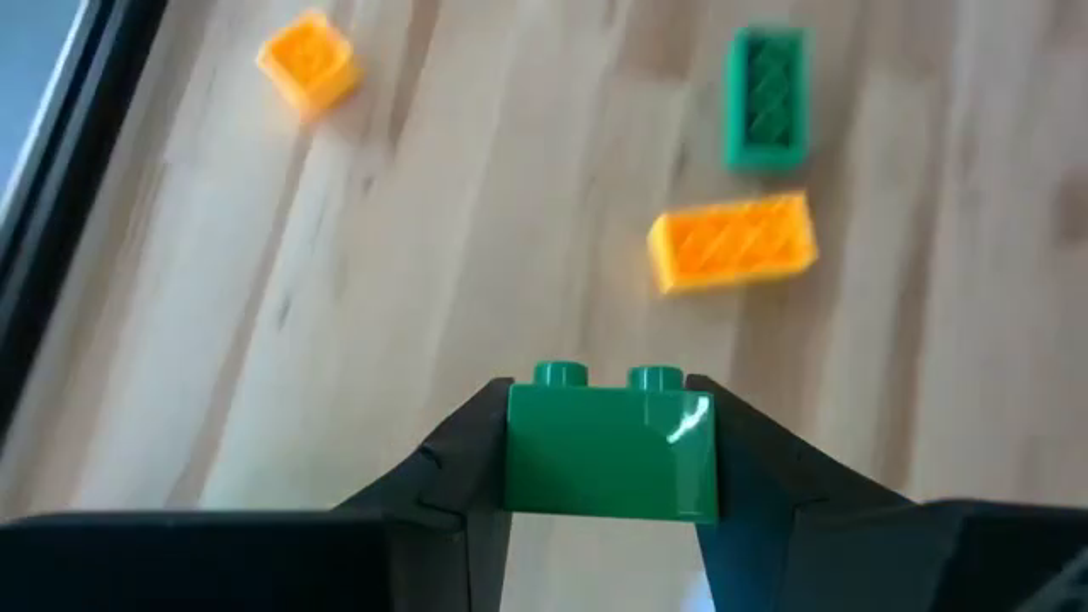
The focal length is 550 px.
Is the measured width of the orange-yellow brick located at <731, 243> above 0.8 in?
Yes.

To place the orange-yellow brick located at <731, 243> at the horizontal centre of the image, should we move it left or right?
Left.

Toward the orange-yellow brick located at <731, 243>, how far does the green block located at <609, 447> need to go in each camera direction: left/right, up/down, forward/back?
2.9 in to the right, 2.0 in up, 6.3 in forward.

